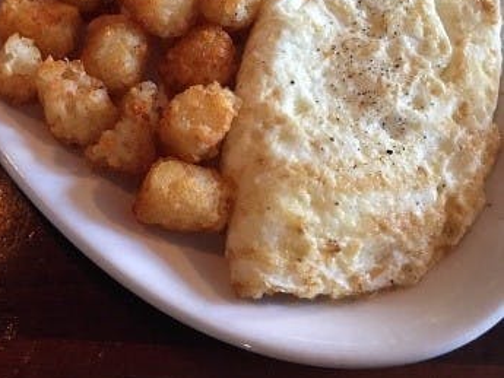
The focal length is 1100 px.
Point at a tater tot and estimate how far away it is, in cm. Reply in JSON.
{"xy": [183, 197], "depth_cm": 35.2}
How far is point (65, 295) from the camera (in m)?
0.365
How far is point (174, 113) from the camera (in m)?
0.369
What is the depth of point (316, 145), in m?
0.370
